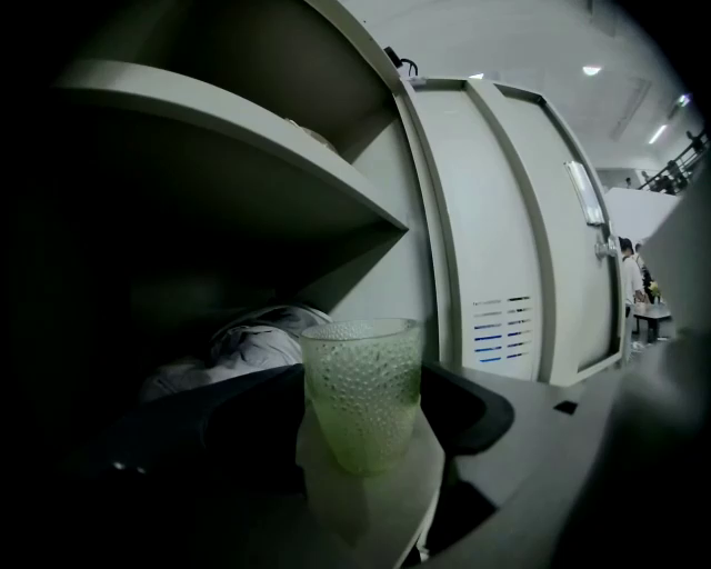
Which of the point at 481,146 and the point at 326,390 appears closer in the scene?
the point at 326,390

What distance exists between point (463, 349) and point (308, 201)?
0.182m

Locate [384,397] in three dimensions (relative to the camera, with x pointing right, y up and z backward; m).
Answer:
(0.013, -0.052, -0.068)

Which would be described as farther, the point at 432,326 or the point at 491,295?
the point at 432,326

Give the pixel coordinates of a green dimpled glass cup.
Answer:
(363, 389)

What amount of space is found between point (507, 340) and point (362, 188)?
0.600ft

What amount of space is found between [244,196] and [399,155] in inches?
8.04

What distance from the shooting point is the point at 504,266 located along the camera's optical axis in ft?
0.406

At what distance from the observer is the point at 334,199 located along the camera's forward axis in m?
0.131

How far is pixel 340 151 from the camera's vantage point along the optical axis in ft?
0.827

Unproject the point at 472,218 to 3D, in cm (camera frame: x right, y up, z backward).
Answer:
(10.9, 6.2, -13.4)

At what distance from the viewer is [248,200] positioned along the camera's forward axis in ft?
0.372

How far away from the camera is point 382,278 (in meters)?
0.214

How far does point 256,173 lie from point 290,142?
3.4cm

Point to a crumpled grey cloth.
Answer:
[250,345]

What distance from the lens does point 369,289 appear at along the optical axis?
0.734 ft

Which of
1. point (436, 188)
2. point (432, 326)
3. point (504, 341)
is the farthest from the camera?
point (432, 326)

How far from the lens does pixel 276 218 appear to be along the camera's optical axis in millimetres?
154

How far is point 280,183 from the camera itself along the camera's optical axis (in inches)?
4.00
